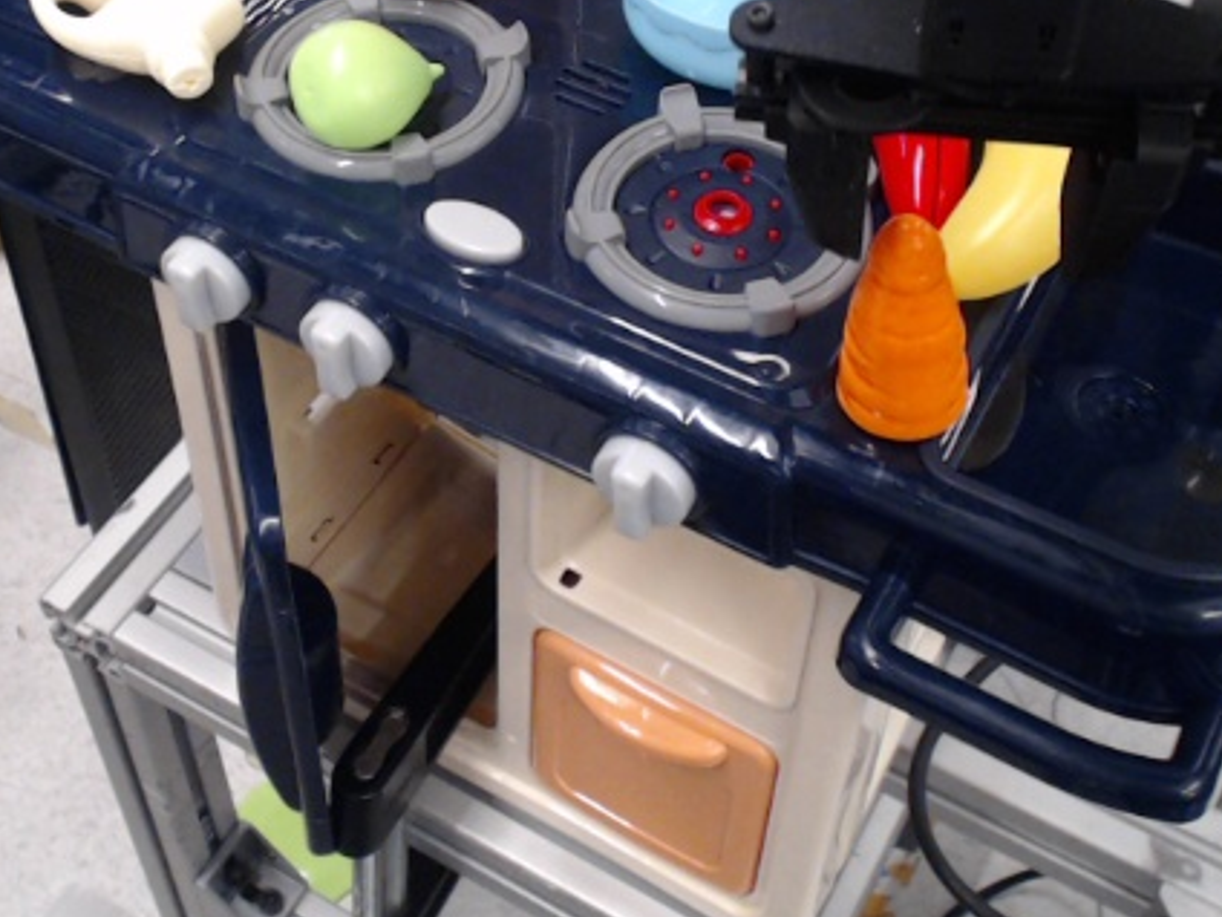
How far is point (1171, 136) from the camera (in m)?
0.34
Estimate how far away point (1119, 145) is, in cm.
34.6
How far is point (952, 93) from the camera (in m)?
0.34
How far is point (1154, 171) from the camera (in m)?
0.34
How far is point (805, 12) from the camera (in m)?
0.35
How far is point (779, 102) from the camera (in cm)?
36.0
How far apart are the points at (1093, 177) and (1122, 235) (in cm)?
1.5
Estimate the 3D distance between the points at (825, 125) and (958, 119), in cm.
2.8
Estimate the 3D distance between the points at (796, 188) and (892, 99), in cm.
2.8
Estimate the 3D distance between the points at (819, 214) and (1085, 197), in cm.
5.9
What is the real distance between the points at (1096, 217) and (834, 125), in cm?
5.9
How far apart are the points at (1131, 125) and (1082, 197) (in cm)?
4.1
